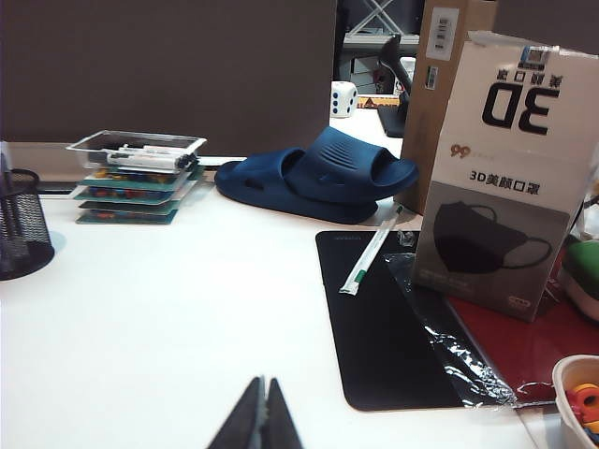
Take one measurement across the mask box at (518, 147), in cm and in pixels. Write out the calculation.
Physical span ≈ 24.0 cm
Endpoints: (478, 302), (545, 47)
Span in the image = √((545 - 478)² + (302 - 47)²) = 264 px
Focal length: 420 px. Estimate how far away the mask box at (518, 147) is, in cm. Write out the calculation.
Distance from the camera = focal length × physical span / span in the image = 420 × 24.0 / 264 = 38.2 cm
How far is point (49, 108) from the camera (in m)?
0.730
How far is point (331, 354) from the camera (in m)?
0.384
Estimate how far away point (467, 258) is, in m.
0.424
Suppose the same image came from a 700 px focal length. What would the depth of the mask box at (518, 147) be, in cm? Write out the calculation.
Distance from the camera = focal length × physical span / span in the image = 700 × 24.0 / 264 = 63.6 cm
